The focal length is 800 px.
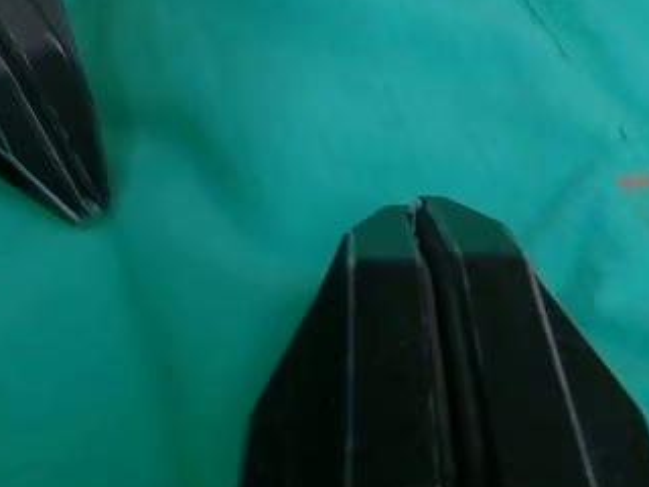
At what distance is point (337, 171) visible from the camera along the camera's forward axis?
0.377 feet

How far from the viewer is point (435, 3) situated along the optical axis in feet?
0.437

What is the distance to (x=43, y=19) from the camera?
124 mm

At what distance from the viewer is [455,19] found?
132mm

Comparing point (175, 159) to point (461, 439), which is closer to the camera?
point (461, 439)

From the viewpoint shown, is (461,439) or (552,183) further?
(552,183)

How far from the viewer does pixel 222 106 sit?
12.0 centimetres

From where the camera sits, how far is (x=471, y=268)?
0.072m

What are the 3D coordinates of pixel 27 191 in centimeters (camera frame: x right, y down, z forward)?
(-4.5, -0.8, 12.2)

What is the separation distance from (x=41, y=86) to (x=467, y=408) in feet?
0.287

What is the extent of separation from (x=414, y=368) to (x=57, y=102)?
0.080 metres

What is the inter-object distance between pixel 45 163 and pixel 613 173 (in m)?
0.086

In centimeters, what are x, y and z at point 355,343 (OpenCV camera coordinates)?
(0.3, 0.8, 6.6)

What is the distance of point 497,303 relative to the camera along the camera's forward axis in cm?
6.9

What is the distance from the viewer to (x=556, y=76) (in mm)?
129

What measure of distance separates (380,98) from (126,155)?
41mm

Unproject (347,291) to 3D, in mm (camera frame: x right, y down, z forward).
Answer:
(2, 4, 72)

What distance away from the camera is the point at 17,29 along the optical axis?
0.122 meters

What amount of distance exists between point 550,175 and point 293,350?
0.202 feet
